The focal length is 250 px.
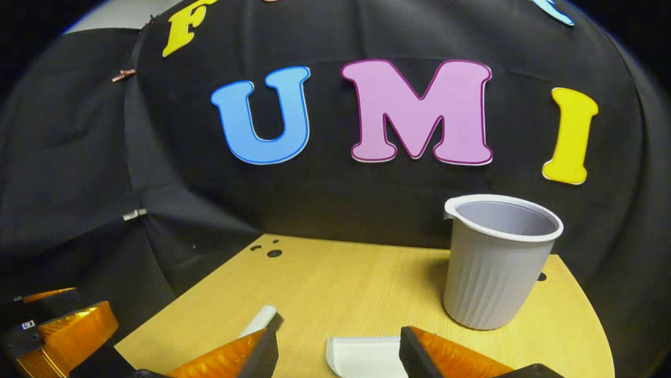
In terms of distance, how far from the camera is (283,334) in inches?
16.95

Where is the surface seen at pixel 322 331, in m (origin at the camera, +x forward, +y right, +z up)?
(0.436, -0.029, -0.337)

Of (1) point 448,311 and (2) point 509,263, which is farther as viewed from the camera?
(1) point 448,311

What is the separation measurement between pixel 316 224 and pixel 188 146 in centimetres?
56.2

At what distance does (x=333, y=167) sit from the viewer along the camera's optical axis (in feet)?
2.26

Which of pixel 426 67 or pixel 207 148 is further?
pixel 207 148

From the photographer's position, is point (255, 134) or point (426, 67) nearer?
point (426, 67)

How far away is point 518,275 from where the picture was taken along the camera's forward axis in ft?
1.01

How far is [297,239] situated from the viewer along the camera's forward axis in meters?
0.89

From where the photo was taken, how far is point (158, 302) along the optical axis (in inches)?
26.40

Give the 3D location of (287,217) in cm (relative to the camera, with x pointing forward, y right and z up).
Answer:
(82.6, -16.5, -10.8)

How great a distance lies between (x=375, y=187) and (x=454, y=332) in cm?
47.1

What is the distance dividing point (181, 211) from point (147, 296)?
410 millimetres

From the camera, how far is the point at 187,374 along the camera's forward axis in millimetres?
62

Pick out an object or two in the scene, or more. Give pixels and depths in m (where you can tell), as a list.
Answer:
- white ribbed garbage bin (496, 262): 0.322 m
- white dustpan (371, 369)

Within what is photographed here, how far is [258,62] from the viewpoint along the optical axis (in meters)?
0.58

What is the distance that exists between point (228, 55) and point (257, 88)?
17.0 centimetres

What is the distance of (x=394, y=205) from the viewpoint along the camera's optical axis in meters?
0.70
